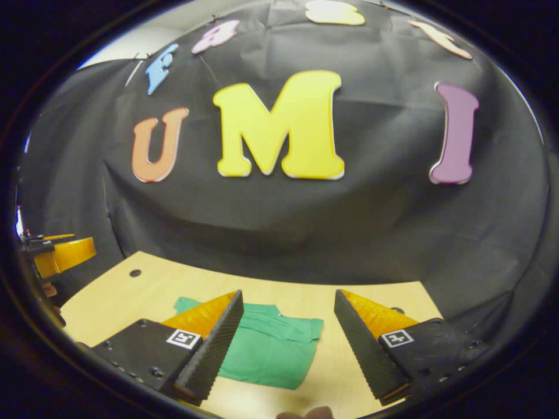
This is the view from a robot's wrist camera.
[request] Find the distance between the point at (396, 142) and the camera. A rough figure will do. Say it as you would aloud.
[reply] thirty-three centimetres
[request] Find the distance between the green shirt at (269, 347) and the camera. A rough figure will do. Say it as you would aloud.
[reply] twenty-eight centimetres
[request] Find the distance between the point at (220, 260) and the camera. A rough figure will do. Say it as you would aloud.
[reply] sixty-two centimetres
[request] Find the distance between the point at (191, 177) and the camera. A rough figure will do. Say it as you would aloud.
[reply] fifty-four centimetres
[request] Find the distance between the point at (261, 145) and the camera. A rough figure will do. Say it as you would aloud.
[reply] forty-four centimetres
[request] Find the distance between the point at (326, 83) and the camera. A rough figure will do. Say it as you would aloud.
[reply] thirty-four centimetres
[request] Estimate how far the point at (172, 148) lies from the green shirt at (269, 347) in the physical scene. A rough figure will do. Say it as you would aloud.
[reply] seventy centimetres
